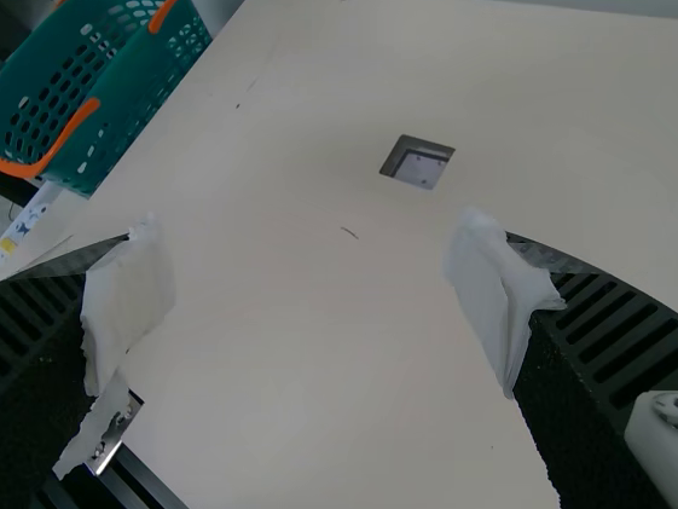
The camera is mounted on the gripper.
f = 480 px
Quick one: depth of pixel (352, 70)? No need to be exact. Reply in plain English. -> Pixel (352, 70) has a depth from the camera of 55 cm.
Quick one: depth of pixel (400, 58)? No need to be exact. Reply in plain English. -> Pixel (400, 58) has a depth from the camera of 53 cm.
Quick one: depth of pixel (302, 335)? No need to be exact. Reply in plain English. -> Pixel (302, 335) has a depth from the camera of 43 cm.
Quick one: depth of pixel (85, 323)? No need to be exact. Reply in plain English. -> Pixel (85, 323) has a depth from the camera of 8 cm.
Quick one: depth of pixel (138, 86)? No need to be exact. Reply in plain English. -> Pixel (138, 86) has a depth from the camera of 65 cm.
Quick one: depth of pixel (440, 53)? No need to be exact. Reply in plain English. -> Pixel (440, 53) has a depth from the camera of 51 cm.
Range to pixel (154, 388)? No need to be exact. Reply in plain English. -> The distance from the camera to pixel (154, 388) comes out to 46 cm.
